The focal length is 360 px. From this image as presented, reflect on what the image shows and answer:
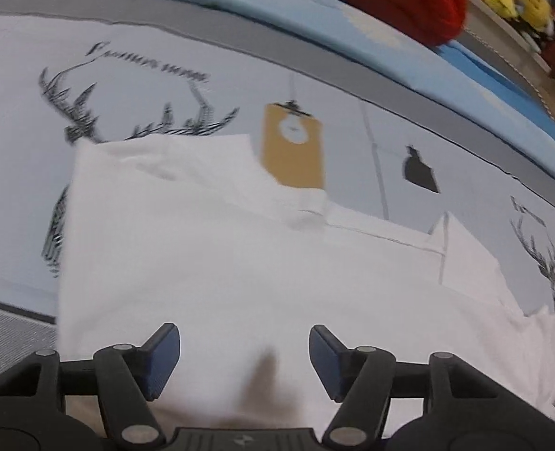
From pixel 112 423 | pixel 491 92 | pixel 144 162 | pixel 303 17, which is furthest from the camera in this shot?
pixel 491 92

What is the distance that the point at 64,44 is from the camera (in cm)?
28.2

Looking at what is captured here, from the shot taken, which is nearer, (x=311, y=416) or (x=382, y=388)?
(x=382, y=388)

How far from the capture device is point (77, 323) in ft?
0.596

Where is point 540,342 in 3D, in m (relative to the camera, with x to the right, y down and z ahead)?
(0.358, 0.147, 0.359)

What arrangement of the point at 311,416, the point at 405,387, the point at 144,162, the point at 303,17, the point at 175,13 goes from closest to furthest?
the point at 405,387 < the point at 311,416 < the point at 144,162 < the point at 175,13 < the point at 303,17

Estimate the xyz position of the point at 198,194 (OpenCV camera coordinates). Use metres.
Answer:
(-0.059, -0.024, 0.259)

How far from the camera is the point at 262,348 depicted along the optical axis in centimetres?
22.1

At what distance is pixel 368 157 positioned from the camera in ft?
1.207

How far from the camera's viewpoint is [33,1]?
0.302 metres

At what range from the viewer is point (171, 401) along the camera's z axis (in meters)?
0.183

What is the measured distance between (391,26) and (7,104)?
2.236 feet

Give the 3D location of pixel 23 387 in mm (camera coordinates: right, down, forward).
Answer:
(-64, 41, 66)

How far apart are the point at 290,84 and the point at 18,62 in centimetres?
29.4

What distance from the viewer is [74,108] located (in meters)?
0.251

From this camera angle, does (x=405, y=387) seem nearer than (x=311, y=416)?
Yes

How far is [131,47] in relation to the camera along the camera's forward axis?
313 mm

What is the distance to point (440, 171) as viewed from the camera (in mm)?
423

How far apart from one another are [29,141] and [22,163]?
23mm

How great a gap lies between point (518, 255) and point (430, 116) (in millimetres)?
244

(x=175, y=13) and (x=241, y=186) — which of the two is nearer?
(x=241, y=186)

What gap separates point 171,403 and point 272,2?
1.660 feet

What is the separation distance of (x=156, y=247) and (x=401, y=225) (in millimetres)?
232
